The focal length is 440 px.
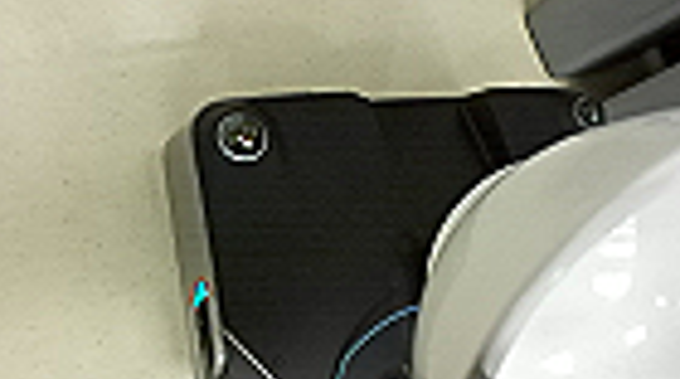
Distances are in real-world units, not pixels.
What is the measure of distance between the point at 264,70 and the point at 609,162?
79.6 centimetres

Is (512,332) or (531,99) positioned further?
(531,99)

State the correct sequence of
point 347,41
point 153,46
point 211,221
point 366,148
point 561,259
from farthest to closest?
point 347,41 → point 153,46 → point 366,148 → point 211,221 → point 561,259

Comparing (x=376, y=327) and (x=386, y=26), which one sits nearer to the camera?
(x=376, y=327)

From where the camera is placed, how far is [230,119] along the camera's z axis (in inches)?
19.19

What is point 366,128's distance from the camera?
0.541 meters

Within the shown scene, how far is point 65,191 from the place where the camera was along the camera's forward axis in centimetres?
70.9

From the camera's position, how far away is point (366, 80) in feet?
3.066

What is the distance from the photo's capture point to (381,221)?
49.9 centimetres

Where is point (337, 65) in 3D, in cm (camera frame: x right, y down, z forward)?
(-0.4, -25.7, 92.1)

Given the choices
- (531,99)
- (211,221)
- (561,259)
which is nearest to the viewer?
(561,259)

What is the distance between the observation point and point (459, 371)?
0.130 metres

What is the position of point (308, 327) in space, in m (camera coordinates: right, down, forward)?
(-0.031, 0.139, 0.439)

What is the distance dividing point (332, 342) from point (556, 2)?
955 millimetres

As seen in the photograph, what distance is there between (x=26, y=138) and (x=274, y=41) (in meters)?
0.458

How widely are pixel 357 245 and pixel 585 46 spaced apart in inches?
32.20

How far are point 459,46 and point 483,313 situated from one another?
39.32 inches

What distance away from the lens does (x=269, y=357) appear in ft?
1.382

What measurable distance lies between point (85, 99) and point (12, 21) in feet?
0.575

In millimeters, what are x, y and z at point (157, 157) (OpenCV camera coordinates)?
(-309, -53, 761)

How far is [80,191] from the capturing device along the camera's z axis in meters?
0.714

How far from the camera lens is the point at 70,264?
0.685 metres

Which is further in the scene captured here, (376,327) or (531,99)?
(531,99)
